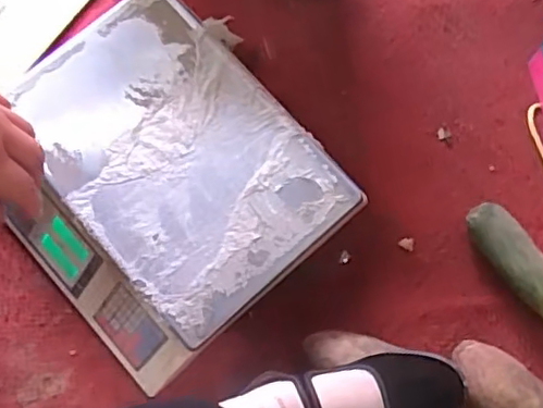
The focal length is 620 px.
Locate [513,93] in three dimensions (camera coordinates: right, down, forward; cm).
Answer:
(30.4, -14.0, 77.8)

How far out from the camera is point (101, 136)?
25.61 inches

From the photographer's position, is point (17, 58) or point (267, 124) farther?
point (17, 58)

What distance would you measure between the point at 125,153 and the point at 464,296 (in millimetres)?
409

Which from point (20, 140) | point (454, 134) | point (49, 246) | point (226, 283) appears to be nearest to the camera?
point (20, 140)

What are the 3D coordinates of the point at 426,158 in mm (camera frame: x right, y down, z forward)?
(186, -55, 748)

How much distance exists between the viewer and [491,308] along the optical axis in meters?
0.706

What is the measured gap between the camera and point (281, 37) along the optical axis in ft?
2.566

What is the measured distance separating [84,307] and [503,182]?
0.509m

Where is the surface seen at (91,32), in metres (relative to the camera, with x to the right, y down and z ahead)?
(-0.193, -0.185, 0.677)

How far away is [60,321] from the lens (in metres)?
0.702

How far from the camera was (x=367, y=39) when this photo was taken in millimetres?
793

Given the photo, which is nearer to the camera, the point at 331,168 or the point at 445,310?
the point at 331,168

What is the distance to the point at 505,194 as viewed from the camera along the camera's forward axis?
741 millimetres

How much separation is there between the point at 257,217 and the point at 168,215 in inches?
3.52

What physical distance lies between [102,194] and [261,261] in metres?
0.174

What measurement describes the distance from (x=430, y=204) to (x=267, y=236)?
0.222m

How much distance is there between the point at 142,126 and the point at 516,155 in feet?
1.467

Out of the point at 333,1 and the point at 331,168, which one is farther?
the point at 333,1

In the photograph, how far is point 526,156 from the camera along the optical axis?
2.485 feet

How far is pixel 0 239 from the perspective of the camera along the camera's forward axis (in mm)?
717

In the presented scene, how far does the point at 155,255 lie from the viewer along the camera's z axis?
24.28 inches

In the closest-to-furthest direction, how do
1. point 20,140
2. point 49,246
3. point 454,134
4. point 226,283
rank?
point 20,140
point 226,283
point 49,246
point 454,134
